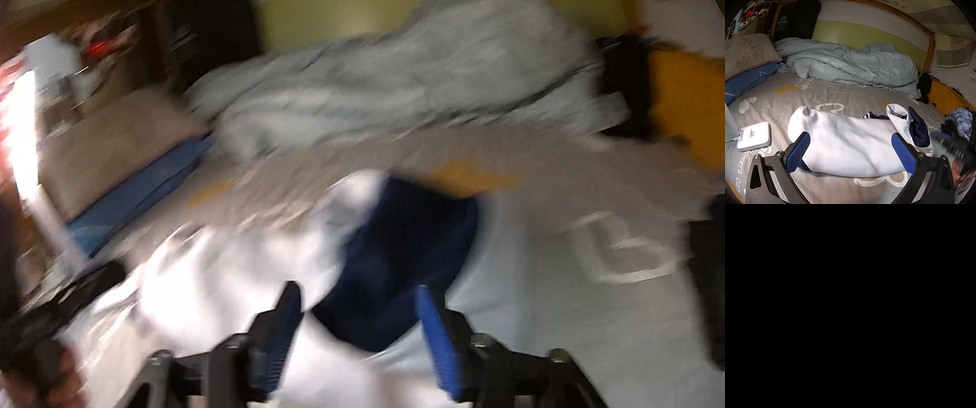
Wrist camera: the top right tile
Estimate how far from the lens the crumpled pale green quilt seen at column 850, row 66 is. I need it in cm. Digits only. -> 59.2
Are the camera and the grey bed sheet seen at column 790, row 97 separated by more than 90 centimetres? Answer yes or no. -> no
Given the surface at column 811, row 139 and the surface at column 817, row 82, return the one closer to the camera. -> surface at column 811, row 139
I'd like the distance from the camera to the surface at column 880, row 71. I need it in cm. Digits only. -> 65.4
